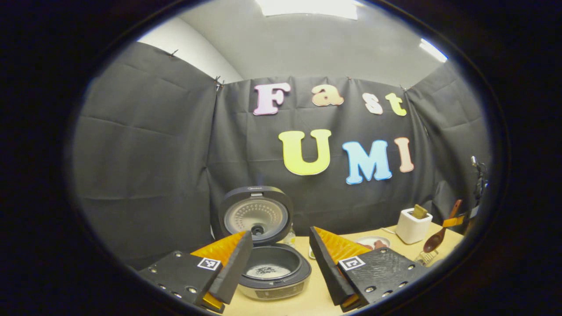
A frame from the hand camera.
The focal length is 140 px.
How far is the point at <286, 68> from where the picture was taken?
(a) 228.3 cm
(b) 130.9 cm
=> (a)
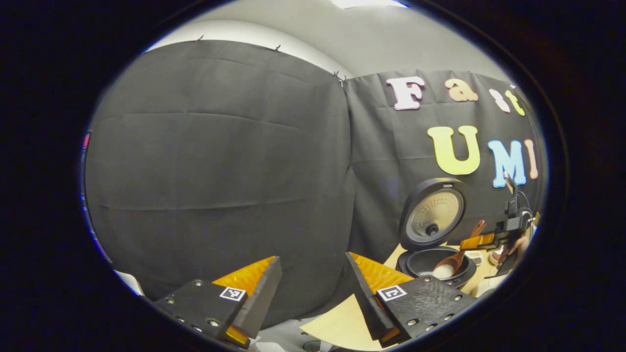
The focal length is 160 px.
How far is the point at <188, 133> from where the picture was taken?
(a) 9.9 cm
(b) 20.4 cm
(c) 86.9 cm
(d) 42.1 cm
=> (d)
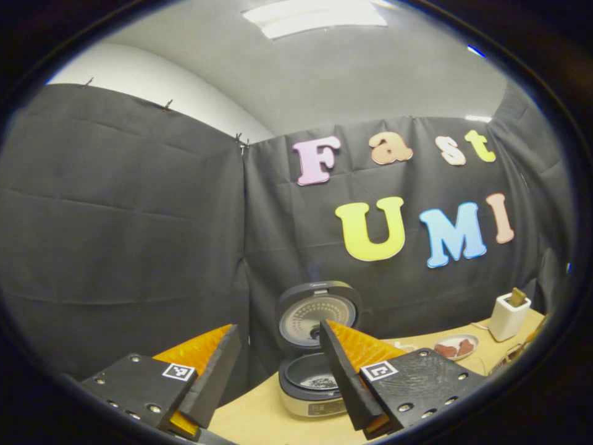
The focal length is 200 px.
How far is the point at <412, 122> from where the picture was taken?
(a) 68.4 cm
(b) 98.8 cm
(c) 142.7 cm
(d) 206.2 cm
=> (b)
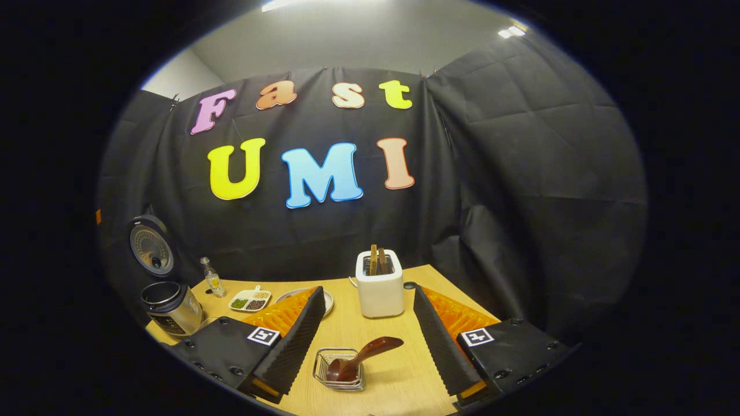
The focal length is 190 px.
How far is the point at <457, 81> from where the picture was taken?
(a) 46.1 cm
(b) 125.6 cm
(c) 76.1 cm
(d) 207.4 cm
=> (c)
